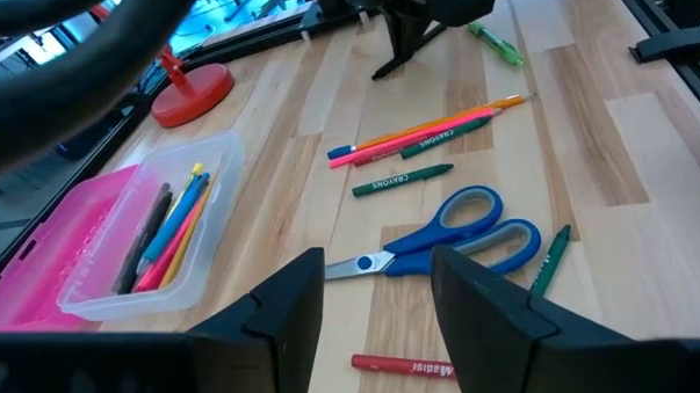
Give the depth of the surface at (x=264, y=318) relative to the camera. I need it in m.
0.064 m
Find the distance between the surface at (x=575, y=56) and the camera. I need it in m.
0.363 m
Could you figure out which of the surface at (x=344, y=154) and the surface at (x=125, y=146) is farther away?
the surface at (x=125, y=146)
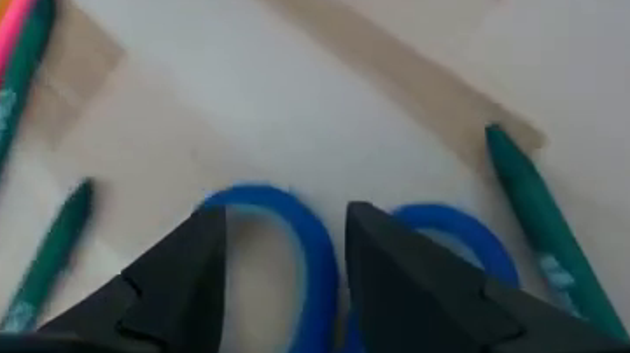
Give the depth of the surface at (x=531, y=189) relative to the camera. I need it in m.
0.119 m
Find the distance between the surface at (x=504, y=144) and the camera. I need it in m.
0.122 m
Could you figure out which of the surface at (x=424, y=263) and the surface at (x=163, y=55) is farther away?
the surface at (x=163, y=55)
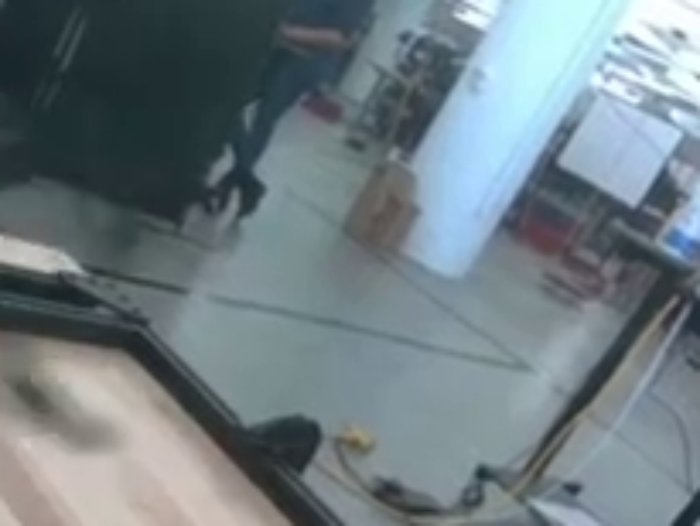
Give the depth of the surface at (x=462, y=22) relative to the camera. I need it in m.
5.457 m
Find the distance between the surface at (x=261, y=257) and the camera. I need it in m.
4.858 m
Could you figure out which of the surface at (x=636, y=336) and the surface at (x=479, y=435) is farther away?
the surface at (x=479, y=435)
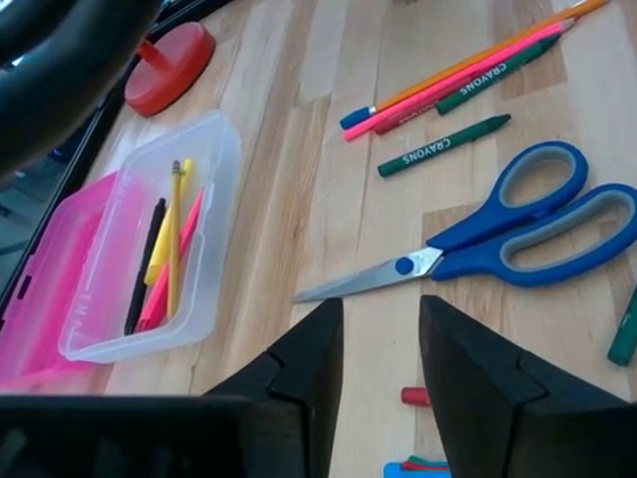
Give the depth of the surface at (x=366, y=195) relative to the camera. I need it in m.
0.292 m
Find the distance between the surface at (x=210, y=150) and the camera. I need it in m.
0.419 m
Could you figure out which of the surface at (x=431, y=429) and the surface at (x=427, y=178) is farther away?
the surface at (x=427, y=178)
